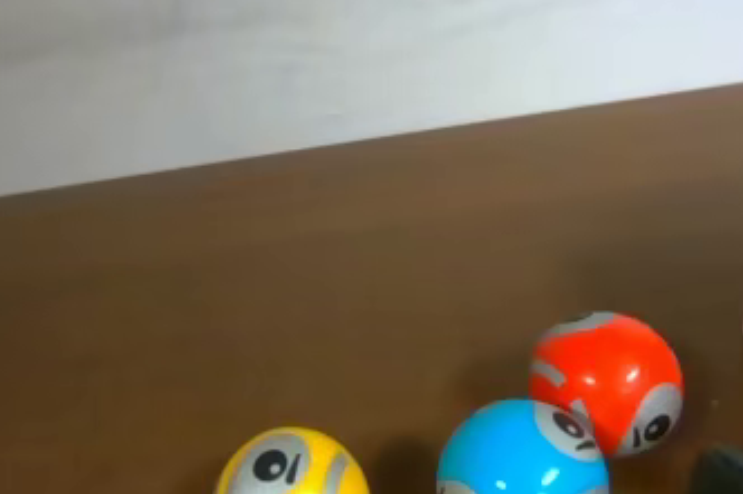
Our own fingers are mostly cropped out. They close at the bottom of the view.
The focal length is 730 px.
<question>find the forward offset of the blue ball seen at column 520, row 488 from the fingertips along the tool axis
(in cm) Roughly is fine. Tell me briefly.</question>
<answer>Something like 10 centimetres.</answer>
<question>Looking down from my wrist, is the orange ball seen at column 605, row 372 off to my left? Return a boolean.</question>
<answer>false</answer>
<question>How far does the hand have to reach forward to get level with the orange ball seen at column 605, row 372 (cm)? Roughly is fine. Tell me briefly.</question>
<answer>15 centimetres ahead.</answer>
<question>Would lining up on the blue ball seen at column 520, row 488 mean heading right? Return a boolean.</question>
<answer>true</answer>
